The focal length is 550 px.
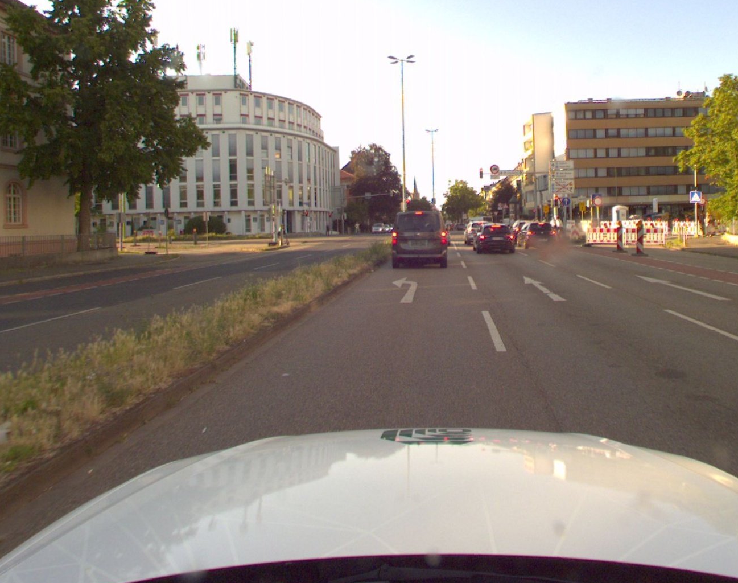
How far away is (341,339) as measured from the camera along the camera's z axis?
7.43 meters

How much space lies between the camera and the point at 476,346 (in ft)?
22.2

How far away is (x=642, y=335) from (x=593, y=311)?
178 centimetres

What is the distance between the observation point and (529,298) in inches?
414

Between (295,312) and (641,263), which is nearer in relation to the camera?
(295,312)

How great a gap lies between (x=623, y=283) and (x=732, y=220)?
2020cm

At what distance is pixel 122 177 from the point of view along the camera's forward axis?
90.3 feet

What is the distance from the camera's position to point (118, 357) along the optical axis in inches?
218

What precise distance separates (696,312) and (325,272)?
836 cm

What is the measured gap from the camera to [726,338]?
664cm

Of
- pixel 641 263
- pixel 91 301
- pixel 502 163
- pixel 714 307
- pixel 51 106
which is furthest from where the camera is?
pixel 502 163

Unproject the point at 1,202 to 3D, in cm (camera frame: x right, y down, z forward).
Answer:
(-1770, -444, 2842)

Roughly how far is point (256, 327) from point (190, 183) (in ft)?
258

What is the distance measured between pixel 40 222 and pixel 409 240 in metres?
23.2

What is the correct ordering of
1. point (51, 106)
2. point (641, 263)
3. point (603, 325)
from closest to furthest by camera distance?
point (603, 325) < point (641, 263) < point (51, 106)

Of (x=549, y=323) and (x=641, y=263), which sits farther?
(x=641, y=263)

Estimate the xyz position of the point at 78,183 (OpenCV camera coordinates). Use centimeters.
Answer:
(-1451, -555, 2900)

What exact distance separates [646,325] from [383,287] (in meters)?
6.53

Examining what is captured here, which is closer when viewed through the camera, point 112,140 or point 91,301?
point 91,301

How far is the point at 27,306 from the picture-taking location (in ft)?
42.0

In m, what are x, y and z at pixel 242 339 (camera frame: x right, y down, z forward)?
(-1.43, 0.52, 6.79)

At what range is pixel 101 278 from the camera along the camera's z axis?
69.0ft

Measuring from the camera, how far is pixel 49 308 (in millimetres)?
12131
